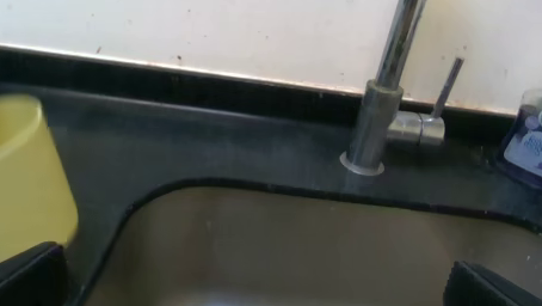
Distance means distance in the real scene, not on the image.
Query: Straight-line distance, the spot at pixel (300, 95) to the spot at pixel (441, 32)? Tell me briefly.
Result: 0.163 m or so.
Query: Determine whether the spot at pixel (441, 32) is located at a distance greater than 0.6 m from the camera.
Result: no
Query: Report the depth value at the spot at pixel (204, 218). Tell me briefly.
Result: It's 0.316 m away.
